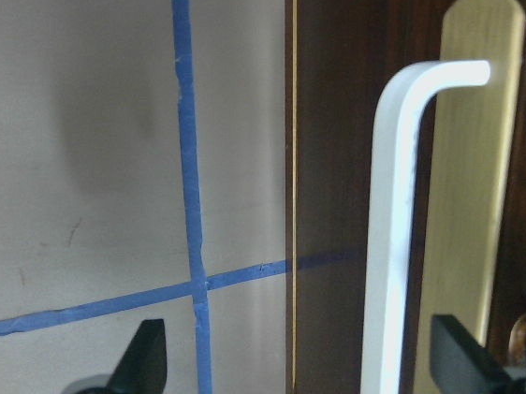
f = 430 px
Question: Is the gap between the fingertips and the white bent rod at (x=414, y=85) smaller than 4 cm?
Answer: no

